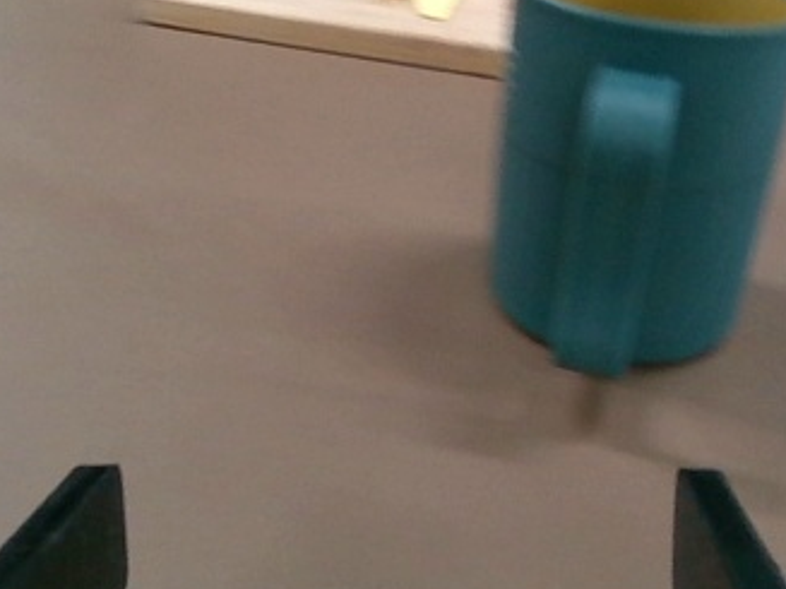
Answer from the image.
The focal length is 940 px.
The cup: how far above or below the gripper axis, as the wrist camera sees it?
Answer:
5.8 cm up
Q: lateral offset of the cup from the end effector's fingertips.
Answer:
5.4 cm right
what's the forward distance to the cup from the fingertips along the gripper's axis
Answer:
4.8 cm
